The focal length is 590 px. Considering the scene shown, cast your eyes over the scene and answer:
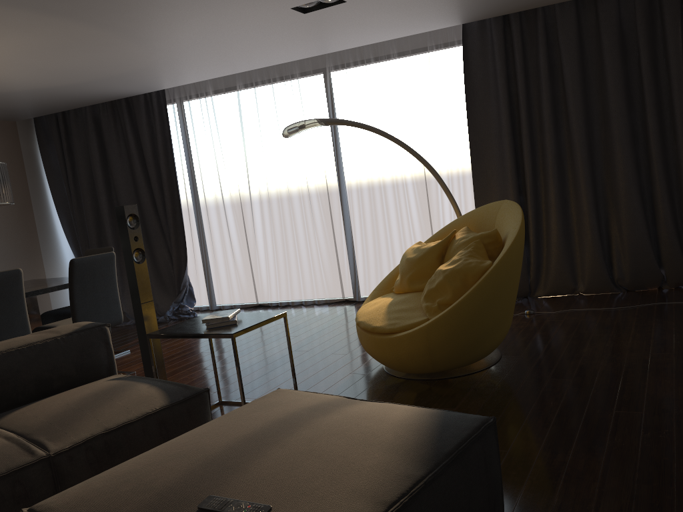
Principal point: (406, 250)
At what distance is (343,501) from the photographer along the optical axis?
1501mm

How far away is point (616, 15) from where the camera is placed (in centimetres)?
476

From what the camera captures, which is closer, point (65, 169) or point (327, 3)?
point (327, 3)

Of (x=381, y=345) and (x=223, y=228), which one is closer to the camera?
(x=381, y=345)

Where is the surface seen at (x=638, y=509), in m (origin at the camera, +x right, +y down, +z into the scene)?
(0.79, 0.88, 2.00)

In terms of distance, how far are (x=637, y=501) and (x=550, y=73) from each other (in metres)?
3.87

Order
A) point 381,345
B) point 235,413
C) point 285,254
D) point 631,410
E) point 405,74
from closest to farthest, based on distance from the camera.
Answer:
point 235,413 < point 631,410 < point 381,345 < point 405,74 < point 285,254

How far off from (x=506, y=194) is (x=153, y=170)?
4.08 meters

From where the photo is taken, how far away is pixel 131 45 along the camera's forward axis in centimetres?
448

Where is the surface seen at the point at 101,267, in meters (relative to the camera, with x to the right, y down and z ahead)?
(-2.24, 0.12, 4.30)

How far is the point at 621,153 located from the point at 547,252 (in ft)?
3.52

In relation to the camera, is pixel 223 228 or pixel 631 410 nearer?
pixel 631 410

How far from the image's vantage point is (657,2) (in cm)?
472

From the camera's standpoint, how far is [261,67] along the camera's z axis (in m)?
5.76

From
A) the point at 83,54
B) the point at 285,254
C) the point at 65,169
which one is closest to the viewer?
the point at 83,54

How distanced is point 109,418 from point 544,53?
4.25 meters

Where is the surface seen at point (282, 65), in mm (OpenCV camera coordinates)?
(-1304, -1951, 6200)

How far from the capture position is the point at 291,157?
636 cm

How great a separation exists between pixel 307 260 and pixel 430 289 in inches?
127

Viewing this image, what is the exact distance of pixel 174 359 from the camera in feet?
16.0

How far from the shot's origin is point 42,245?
715cm

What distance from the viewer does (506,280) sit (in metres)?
3.26

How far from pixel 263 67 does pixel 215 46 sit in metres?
1.51
